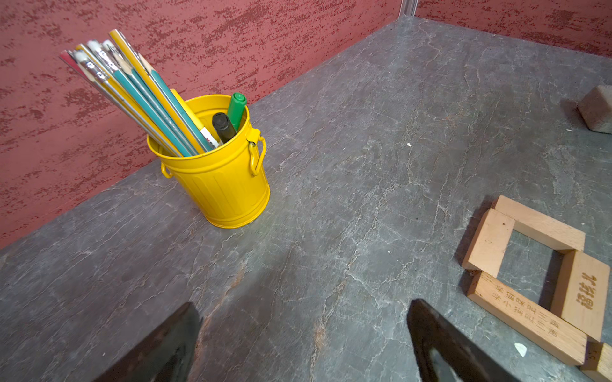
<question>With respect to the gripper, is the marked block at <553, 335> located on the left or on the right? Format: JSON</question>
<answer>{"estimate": "right"}</answer>
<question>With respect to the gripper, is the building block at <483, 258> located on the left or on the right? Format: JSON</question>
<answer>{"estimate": "right"}</answer>
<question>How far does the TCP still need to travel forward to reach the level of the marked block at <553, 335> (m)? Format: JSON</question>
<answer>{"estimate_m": 0.043}</answer>
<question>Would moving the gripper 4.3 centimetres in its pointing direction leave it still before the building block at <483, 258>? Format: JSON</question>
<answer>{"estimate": true}</answer>
